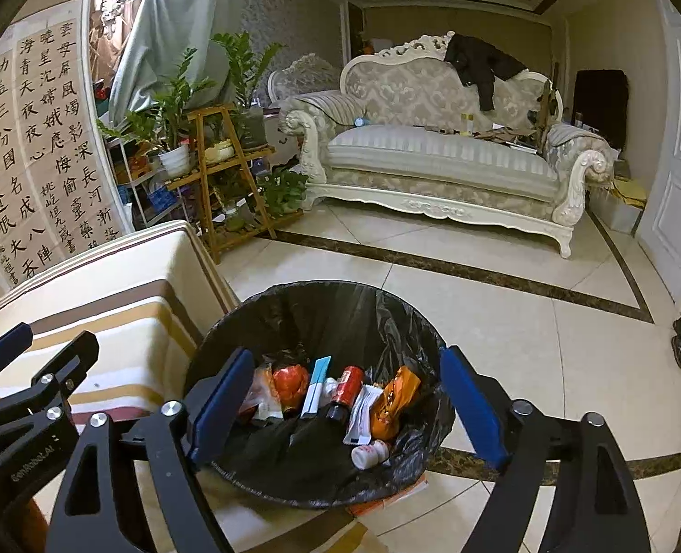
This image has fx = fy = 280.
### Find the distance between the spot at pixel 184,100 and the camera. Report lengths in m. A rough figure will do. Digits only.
0.97

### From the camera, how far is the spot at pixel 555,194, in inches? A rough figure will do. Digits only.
41

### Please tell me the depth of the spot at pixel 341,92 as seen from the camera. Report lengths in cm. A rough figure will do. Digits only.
200

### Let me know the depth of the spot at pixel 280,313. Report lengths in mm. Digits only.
368

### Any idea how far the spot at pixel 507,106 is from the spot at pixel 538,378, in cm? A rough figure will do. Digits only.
162

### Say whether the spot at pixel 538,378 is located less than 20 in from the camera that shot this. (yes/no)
no

